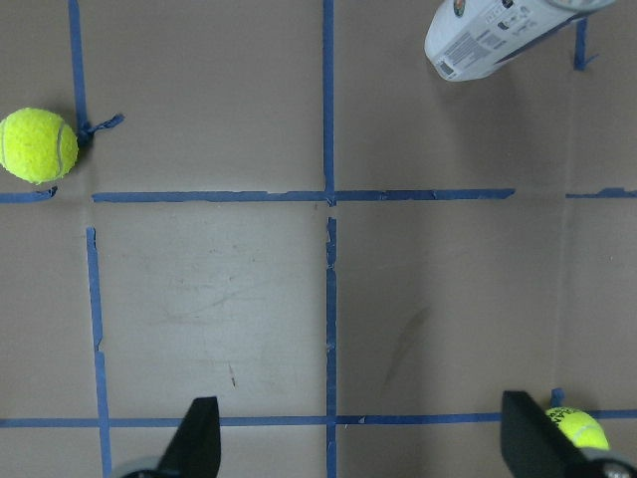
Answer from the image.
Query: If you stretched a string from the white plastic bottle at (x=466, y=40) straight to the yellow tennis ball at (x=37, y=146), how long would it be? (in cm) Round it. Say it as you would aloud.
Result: thirty-seven centimetres
